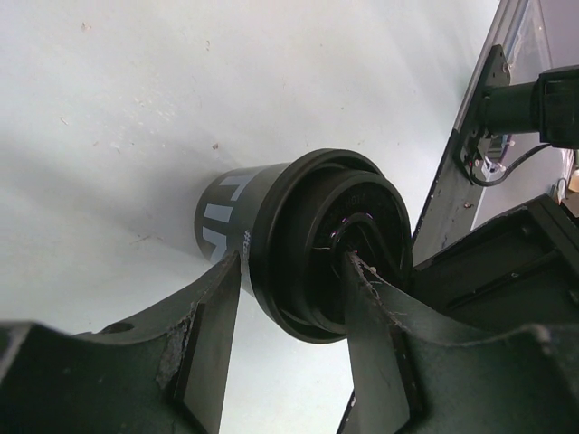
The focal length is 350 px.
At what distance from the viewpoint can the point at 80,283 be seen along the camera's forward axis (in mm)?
175

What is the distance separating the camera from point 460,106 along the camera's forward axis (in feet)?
1.45

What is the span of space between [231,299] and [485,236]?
0.12 m

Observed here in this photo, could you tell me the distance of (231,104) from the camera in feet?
0.73

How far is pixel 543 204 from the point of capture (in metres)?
0.14

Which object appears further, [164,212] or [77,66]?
[164,212]

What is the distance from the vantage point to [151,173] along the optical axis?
0.19m

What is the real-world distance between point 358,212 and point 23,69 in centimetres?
15.8

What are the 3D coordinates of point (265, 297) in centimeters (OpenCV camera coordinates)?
(-1.0, 3.0, 13.6)

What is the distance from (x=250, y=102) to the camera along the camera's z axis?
23.3cm

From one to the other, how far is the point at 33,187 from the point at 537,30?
770 mm

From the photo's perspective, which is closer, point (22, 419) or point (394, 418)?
point (22, 419)

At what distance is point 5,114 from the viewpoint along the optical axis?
150mm

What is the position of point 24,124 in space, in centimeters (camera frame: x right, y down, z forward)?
(-11.8, -4.2, 15.4)

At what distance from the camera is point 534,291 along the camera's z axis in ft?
0.46

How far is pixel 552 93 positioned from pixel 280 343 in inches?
15.56

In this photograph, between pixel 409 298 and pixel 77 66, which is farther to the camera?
pixel 77 66
